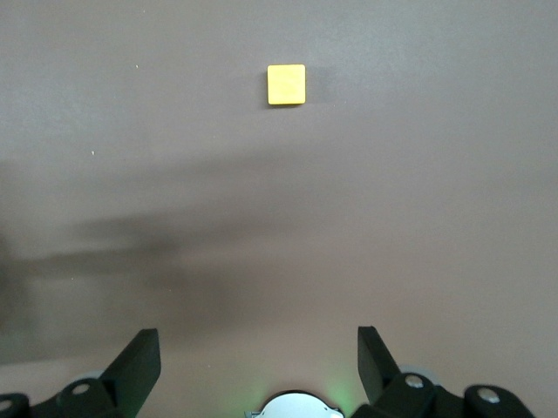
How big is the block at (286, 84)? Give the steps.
Actual span ≈ 5.2 cm
Opposite edges: (286, 64), (286, 105)
Span in pixels = 105 - 64 = 41 px
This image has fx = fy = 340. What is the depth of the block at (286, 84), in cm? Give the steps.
Distance from the camera = focal length · actual span / span in pixels = 340 · 5.2 / 41 = 43.1 cm
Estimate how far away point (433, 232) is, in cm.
55.6
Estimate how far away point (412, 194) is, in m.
0.539
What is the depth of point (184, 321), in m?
0.626
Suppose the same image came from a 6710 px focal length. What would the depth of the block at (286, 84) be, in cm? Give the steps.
Distance from the camera = focal length · actual span / span in pixels = 6710 · 5.2 / 41 = 851.0 cm
